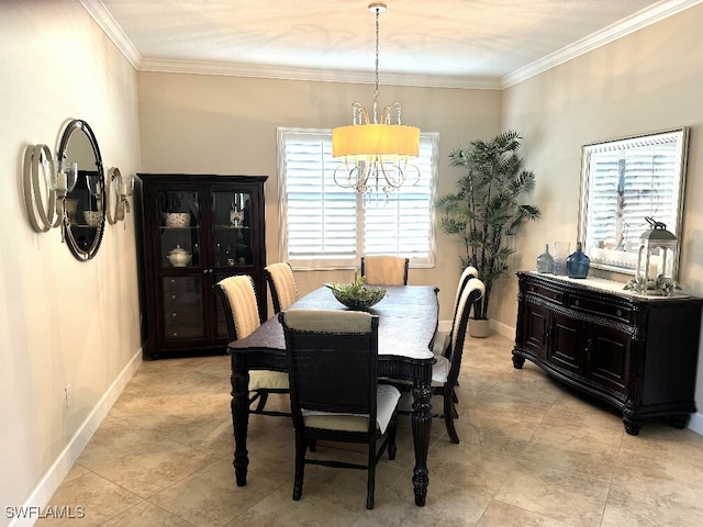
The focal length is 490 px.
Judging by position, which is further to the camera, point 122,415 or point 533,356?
point 533,356

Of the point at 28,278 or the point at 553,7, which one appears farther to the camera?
the point at 553,7

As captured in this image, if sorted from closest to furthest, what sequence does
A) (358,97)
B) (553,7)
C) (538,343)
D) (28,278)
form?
(28,278) < (553,7) < (538,343) < (358,97)

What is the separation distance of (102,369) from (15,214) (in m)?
1.61

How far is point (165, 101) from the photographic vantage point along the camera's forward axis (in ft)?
16.1

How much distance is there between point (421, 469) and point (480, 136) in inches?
168

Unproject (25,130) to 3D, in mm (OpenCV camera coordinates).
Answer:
(-1554, -637, 2328)

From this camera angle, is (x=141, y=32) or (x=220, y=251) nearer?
(x=141, y=32)

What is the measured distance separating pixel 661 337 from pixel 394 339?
189cm

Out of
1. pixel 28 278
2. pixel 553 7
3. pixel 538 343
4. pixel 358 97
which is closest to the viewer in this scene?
pixel 28 278

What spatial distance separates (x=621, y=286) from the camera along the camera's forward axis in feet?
12.0

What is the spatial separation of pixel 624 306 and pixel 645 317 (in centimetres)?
16

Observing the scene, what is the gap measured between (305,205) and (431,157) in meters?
1.54

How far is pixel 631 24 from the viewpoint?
12.2ft

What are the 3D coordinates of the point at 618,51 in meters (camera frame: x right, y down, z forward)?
(2.13, -1.70, 3.89)

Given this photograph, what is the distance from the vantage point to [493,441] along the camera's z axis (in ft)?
10.2

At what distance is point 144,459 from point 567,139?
428 cm

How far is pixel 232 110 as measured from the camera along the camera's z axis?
5062 mm

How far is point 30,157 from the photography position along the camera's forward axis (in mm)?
2318

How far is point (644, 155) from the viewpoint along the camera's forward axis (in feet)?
11.9

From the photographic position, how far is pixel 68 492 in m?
2.54

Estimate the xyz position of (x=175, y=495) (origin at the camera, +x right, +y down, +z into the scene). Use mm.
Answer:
(-912, 1202, 2523)

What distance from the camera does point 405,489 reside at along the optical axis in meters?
2.58
